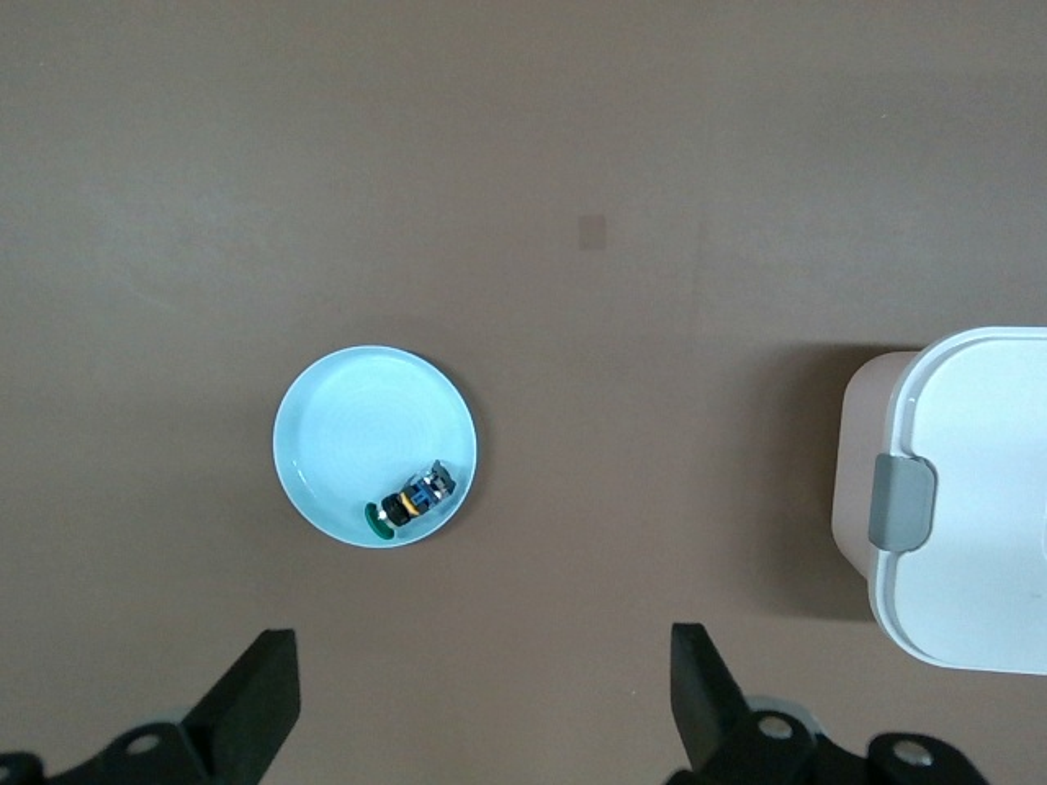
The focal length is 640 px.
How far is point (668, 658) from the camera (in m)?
0.60
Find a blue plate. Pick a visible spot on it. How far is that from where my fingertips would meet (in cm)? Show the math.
Where the fingertips would meet: at (488, 639), depth ≈ 16.4 cm
Blue plate: at (368, 416), depth ≈ 58.1 cm
Ahead = object depth - fingertip depth = 58.1 - 16.4 = 41.7 cm
Right of the fingertips ≈ -13.6 cm
Down from the fingertips ≈ -4.7 cm
Total distance = sqrt(ahead^2 + right^2 + down^2) = sqrt(41.7^2 + (-13.6)^2 + (-4.7)^2) = 44.1 cm
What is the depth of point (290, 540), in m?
0.60
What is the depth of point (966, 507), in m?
0.41
